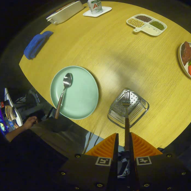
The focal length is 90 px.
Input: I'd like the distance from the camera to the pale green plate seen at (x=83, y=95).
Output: 34.0 cm
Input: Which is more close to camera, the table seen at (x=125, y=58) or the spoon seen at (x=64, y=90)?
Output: the table
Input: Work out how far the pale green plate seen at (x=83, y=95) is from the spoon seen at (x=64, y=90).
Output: 8.4 cm
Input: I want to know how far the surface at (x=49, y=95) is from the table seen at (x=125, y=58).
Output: 38.3 cm
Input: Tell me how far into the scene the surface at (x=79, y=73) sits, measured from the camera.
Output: 32.1 cm
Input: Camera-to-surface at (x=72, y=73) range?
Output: 33.0 cm
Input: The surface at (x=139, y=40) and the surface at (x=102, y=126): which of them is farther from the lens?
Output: the surface at (x=102, y=126)
